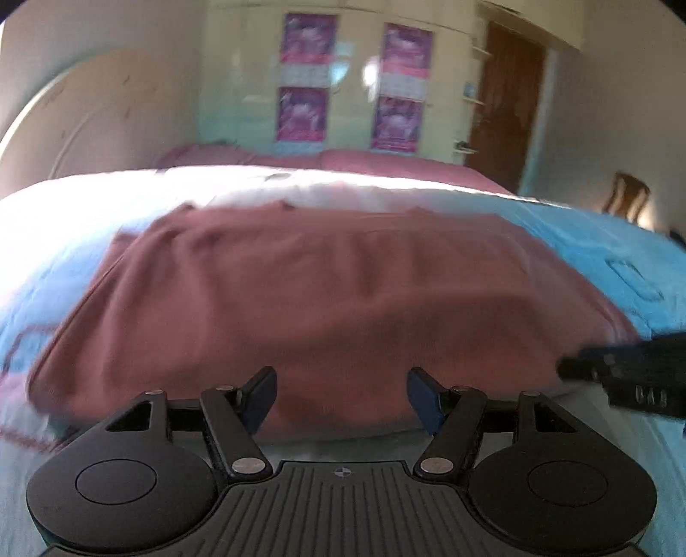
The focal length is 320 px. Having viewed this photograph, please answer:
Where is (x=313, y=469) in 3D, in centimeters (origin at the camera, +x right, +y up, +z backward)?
(-0.6, -3.5, -6.1)

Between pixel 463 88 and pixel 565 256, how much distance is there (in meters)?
2.445

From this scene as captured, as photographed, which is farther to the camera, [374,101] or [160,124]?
[374,101]

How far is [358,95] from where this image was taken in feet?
6.702

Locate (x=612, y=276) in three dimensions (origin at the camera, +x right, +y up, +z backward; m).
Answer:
(0.416, 0.041, -0.368)

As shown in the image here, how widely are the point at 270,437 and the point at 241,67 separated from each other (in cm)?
248.6

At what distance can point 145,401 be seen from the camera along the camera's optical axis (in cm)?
8.3

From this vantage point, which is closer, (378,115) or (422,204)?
(422,204)

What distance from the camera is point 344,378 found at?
166mm

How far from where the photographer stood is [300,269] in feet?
0.765

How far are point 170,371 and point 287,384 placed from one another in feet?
0.197

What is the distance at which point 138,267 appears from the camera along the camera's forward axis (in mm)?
201

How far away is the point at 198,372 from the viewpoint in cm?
14.8

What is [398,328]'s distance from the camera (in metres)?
0.194

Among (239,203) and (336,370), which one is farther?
(239,203)

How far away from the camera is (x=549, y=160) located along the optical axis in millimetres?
2669

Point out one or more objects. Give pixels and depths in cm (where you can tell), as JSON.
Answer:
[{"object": "chair", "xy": [626, 197]}, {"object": "brown door", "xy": [506, 107], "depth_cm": 250.1}, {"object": "dusty-pink garment", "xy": [335, 296], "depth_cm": 21.4}]

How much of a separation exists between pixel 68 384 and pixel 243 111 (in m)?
2.439
